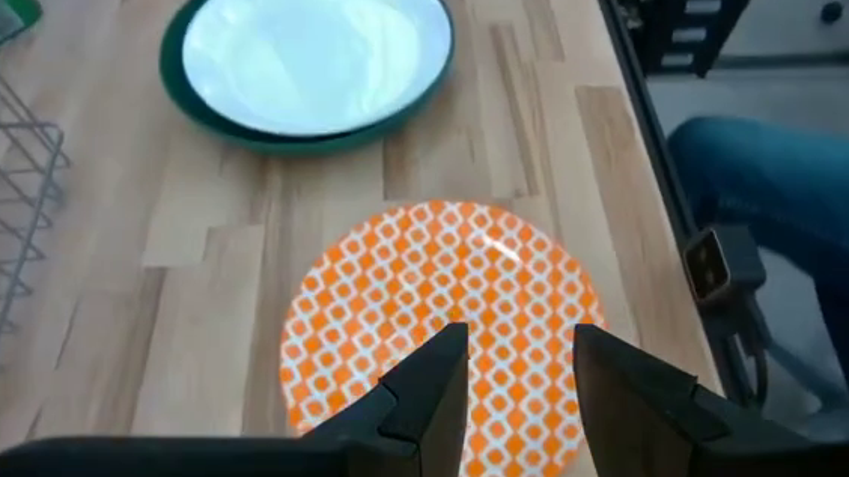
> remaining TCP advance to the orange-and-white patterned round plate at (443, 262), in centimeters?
23.8 cm
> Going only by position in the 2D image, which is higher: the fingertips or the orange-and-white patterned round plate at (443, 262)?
The orange-and-white patterned round plate at (443, 262)
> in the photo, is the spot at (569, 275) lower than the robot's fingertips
No
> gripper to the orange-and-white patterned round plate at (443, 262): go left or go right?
Left
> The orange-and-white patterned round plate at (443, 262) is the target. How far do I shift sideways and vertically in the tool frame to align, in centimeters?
Left 3.5 cm / down 6.6 cm
